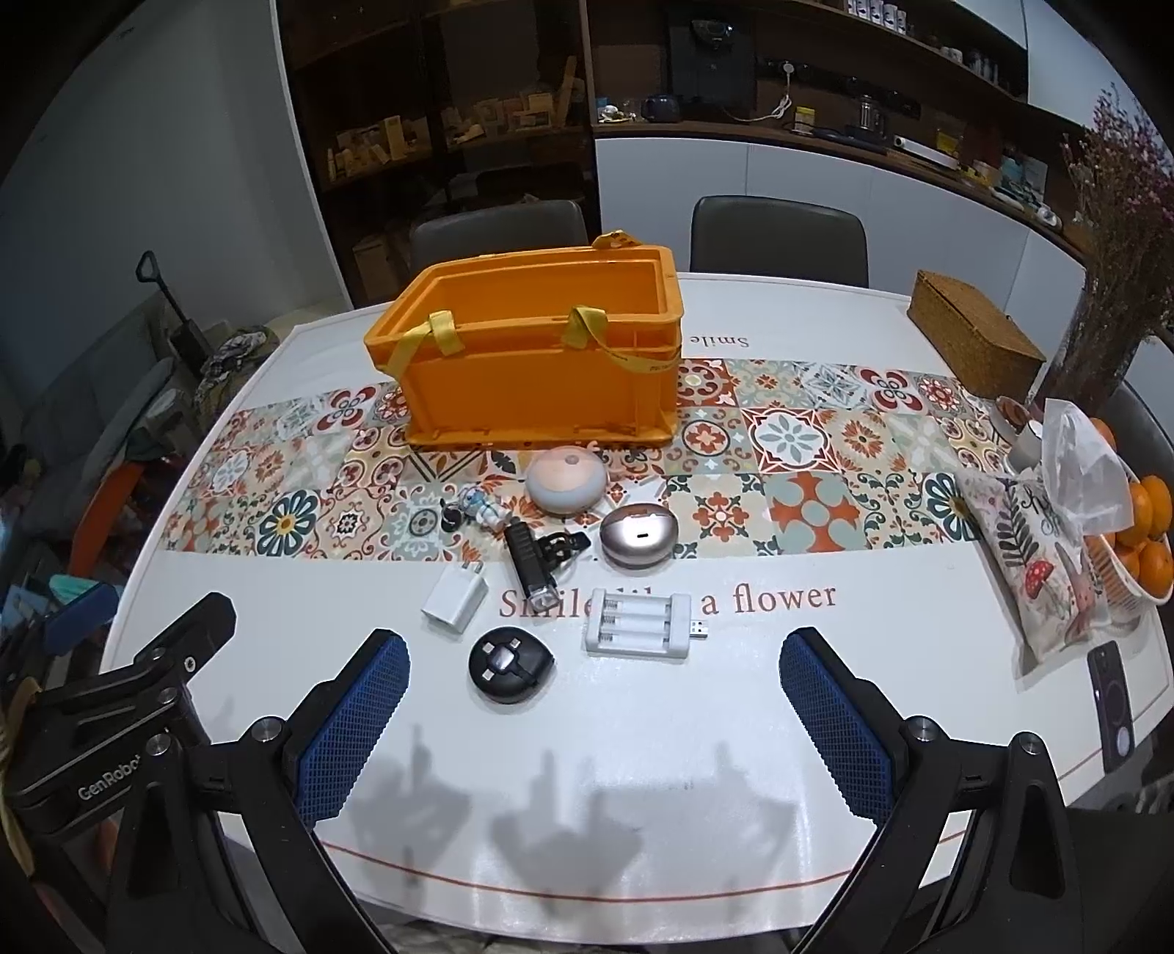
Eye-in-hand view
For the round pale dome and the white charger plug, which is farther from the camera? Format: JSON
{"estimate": "round pale dome"}
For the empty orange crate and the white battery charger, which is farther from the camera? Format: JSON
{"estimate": "empty orange crate"}
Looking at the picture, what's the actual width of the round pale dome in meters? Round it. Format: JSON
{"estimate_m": 0.07}
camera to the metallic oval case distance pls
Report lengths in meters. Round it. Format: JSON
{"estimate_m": 0.35}
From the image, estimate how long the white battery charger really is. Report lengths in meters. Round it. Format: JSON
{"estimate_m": 0.08}
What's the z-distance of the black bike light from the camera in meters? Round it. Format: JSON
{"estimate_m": 0.34}
